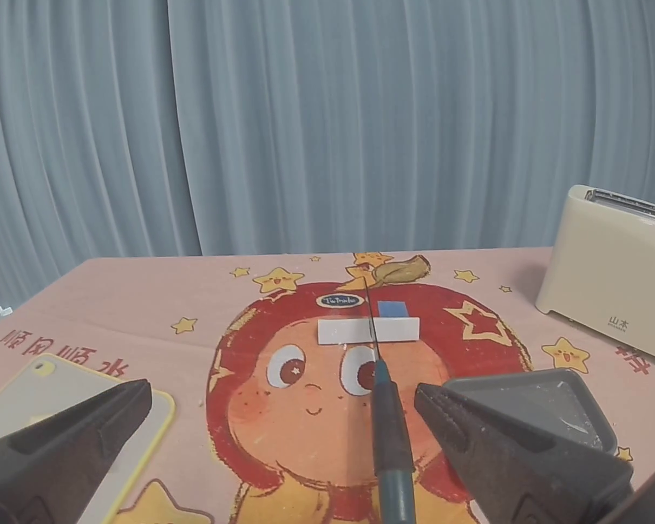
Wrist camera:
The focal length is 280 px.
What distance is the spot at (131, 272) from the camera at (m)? about 0.494 m
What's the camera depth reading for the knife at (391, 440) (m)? about 0.161 m
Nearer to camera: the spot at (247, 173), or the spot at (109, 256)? the spot at (247, 173)
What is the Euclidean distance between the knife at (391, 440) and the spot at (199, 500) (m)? about 0.148 m
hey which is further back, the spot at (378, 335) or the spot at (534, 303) the spot at (534, 303)
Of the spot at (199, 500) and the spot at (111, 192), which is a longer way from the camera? the spot at (111, 192)
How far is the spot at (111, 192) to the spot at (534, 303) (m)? about 1.449 m
